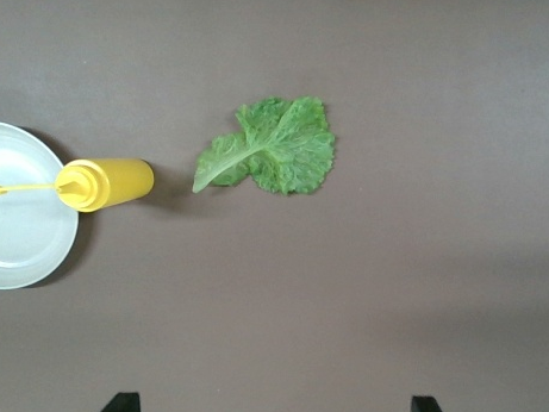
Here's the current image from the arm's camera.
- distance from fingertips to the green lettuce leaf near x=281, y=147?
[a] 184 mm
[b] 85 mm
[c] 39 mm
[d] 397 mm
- d
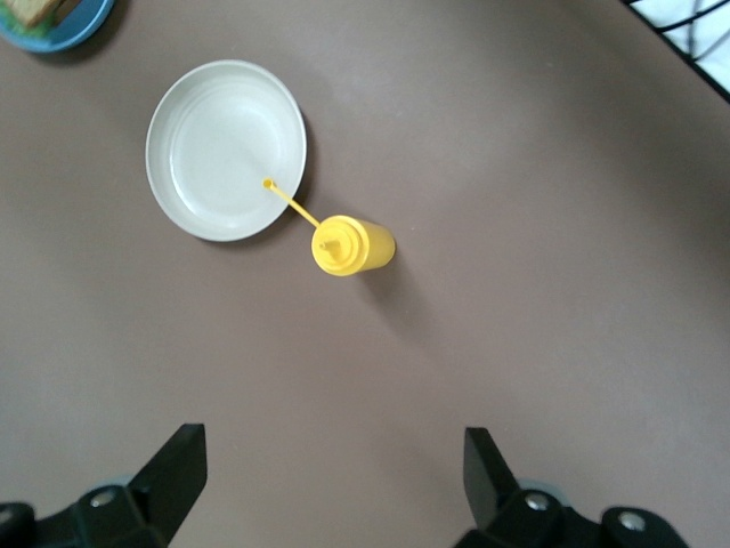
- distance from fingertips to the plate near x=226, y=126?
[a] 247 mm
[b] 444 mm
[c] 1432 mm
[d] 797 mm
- b
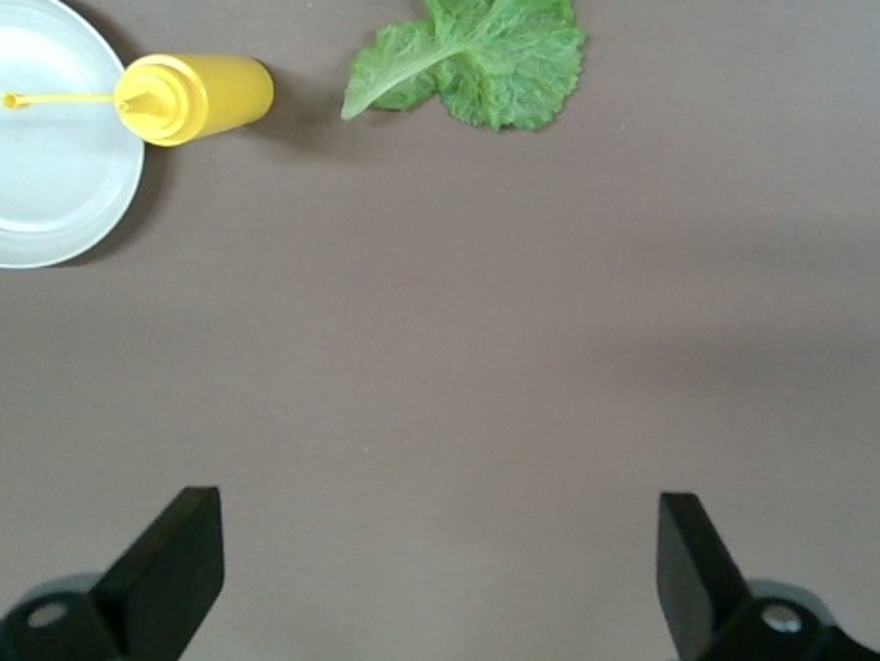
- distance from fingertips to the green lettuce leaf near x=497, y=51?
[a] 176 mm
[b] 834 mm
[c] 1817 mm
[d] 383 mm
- d
